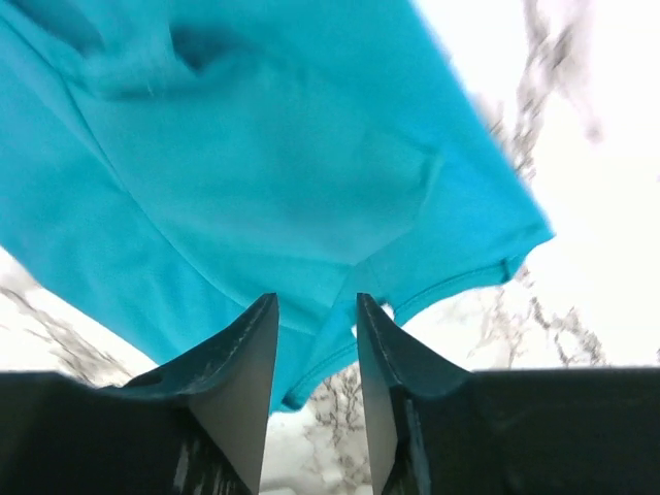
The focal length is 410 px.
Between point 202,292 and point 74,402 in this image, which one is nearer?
point 74,402

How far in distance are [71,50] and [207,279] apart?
0.116 metres

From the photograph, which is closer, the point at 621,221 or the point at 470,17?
the point at 470,17

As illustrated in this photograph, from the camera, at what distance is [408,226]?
21.6 centimetres

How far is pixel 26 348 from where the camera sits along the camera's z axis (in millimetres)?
235

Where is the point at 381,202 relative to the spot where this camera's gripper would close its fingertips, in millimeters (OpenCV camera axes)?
(31, -44, 58)

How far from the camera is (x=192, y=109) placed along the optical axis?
0.179 m

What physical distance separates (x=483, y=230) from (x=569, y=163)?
56 millimetres

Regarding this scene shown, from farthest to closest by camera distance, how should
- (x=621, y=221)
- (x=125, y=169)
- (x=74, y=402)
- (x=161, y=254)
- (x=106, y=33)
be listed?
(x=621, y=221), (x=161, y=254), (x=125, y=169), (x=106, y=33), (x=74, y=402)

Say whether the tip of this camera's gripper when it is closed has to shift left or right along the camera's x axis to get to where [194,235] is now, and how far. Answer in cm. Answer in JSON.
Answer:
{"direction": "left", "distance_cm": 6.3}

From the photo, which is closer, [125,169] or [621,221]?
[125,169]

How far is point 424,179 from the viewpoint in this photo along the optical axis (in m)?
0.205

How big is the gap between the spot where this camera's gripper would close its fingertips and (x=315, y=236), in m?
0.066

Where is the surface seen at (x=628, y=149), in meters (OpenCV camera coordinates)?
(0.158, -0.054, 0.213)

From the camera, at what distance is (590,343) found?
0.280 meters

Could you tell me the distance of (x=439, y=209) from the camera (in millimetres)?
215

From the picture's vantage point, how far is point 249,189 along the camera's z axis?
195 mm

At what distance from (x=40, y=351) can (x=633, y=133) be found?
35.3cm

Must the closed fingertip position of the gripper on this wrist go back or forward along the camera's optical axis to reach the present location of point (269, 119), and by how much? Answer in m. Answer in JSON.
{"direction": "forward", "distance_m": 0.035}

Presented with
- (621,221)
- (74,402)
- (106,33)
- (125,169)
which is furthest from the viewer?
(621,221)

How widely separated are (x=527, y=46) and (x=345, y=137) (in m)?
0.093

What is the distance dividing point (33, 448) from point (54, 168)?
0.626ft

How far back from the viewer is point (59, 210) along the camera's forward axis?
189mm

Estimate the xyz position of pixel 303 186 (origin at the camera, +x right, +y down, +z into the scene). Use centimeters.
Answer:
(-1.4, -3.1, 19.8)

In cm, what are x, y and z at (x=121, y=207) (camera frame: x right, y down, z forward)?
(-10.3, -2.0, 19.6)

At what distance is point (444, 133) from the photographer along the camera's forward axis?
0.650ft
